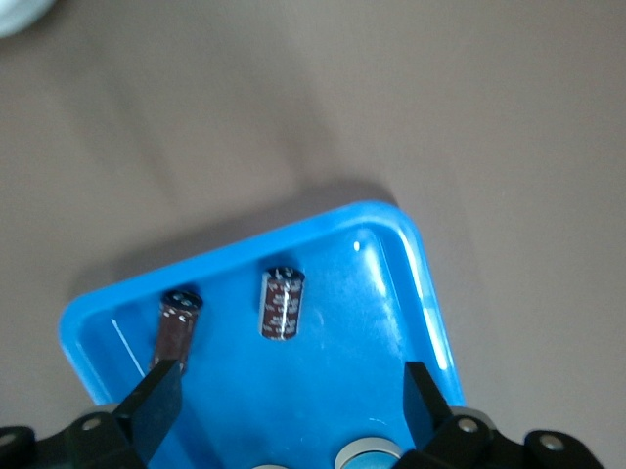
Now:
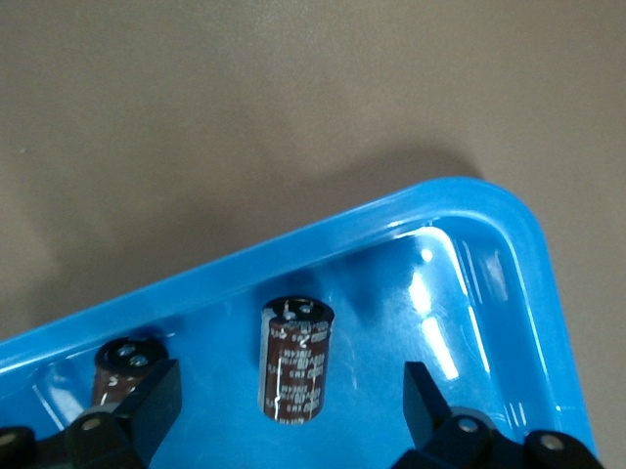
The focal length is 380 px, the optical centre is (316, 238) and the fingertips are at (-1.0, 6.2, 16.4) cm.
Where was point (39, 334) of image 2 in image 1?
[118, 287]
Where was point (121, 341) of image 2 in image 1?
[173, 291]
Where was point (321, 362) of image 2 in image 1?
[296, 304]
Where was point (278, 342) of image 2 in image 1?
[272, 291]
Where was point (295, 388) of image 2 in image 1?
[281, 318]
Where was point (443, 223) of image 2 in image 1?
[371, 226]
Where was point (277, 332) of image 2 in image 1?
[272, 285]
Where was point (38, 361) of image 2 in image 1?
[117, 303]
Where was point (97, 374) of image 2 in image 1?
[163, 307]
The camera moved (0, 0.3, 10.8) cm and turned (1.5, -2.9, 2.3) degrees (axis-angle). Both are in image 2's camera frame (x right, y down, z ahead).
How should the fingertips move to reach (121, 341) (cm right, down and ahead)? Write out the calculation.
Same point in image 1: (173, 291)
Lens distortion: small
With the camera's turn undone = (173, 291) rotated by (-1.5, 2.9, -2.3) degrees = (196, 305)
Disparity in x = 196 - 121 = 75 px
Pixels from centre = 196 - 316 = -120 px
Depth = (focal length * move right - pixels from centre * move ahead) / disparity = (380 * 0 - (-120) * 10.8) / 75 = (0 - (-1296)) / 75 = 1296 / 75 = 17.3 cm
Right of the camera = (x - centre x) * depth / focal length = (121 - 316) * 17.3 / 380 = -8.9 cm
Down from the camera = (y - centre y) * depth / focal length = (341 - 238) * 17.3 / 380 = 4.7 cm
From the fingertips = (right, down, depth) - fingertips = (-8.9, 4.7, 17.3) - (-1.0, 6.2, 16.4) = (-7.9, -1.5, 0.9) cm
Would closing now pinch that exact spot? no
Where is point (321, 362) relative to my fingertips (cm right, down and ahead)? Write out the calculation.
Same point in image 1: (296, 304)
Lens distortion: small
With the camera's turn undone = (296, 304) rotated by (-1.5, 2.9, -2.3) degrees = (318, 315)
Disparity in y = 315 - 362 = -47 px
Pixels from centre = 315 - 238 = 77 px
Depth = (focal length * move down - pixels from centre * move ahead) / disparity = (380 * 0.3 - 77 * 10.8) / (-47) = (114 - 831.6) / (-47) = -717.6 / (-47) = 15.3 cm
Right of the camera = (x - centre x) * depth / focal length = (321 - 316) * 15.3 / 380 = 0.2 cm
Down from the camera = (y - centre y) * depth / focal length = (362 - 238) * 15.3 / 380 = 5.0 cm
From the fingertips = (right, down, depth) - fingertips = (0.2, 5.0, 15.3) - (-1.0, 6.2, 16.4) = (1.2, -1.2, -1.1) cm
Would closing now pinch that exact spot? maybe
